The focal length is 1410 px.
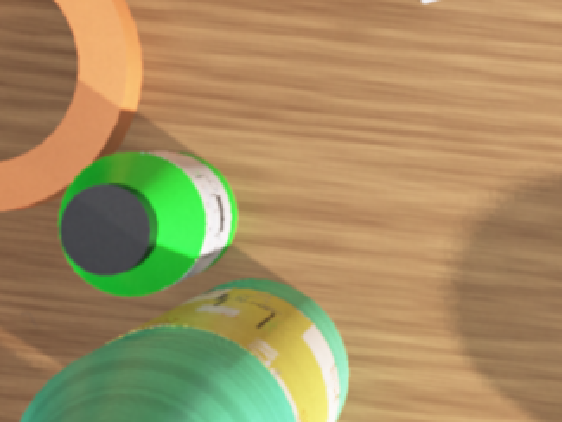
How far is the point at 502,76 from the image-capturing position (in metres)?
0.548

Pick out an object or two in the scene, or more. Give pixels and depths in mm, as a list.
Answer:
- bottle (146, 220): 462 mm

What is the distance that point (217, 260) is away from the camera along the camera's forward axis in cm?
56.3

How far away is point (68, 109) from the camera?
57.3cm

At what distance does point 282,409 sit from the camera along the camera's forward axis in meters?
0.400

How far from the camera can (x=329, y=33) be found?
55.7 cm

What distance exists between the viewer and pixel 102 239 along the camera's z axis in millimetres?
464

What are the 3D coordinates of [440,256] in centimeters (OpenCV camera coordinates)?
(6.3, 1.8, 55.5)

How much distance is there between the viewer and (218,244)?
537 millimetres

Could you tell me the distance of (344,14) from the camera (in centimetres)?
55.6
